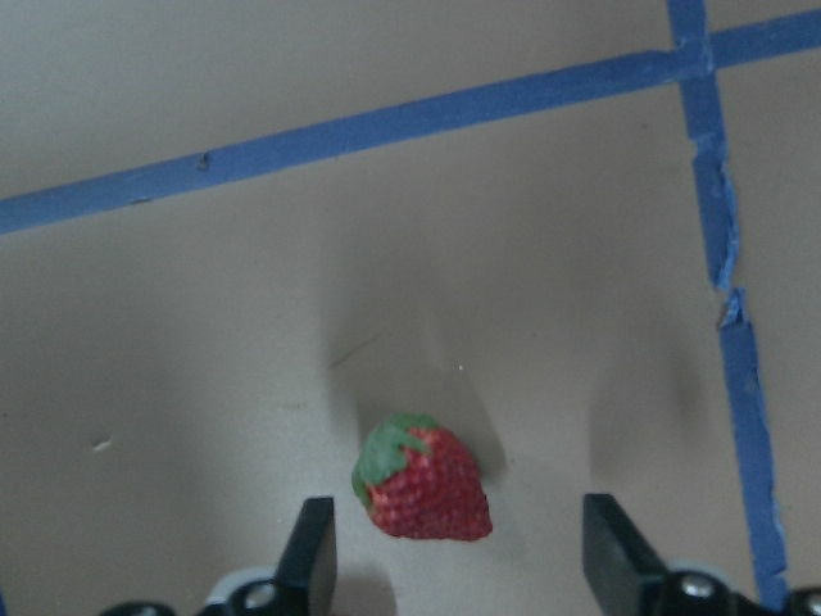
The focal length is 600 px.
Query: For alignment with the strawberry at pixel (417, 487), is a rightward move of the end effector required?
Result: no
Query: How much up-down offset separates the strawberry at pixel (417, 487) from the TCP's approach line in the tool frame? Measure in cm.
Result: up 1.5
